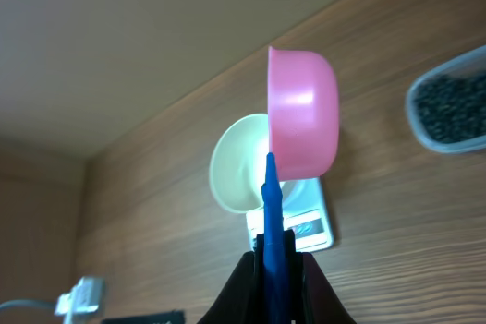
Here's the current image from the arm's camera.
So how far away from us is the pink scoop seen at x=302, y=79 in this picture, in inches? Around 5.4 in
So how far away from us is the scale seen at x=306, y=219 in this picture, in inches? Around 19.5 in
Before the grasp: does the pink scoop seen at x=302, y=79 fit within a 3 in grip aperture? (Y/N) Y
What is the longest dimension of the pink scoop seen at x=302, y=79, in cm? Around 6.3 cm
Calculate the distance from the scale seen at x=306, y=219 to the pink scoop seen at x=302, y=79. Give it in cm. Around 38.5 cm
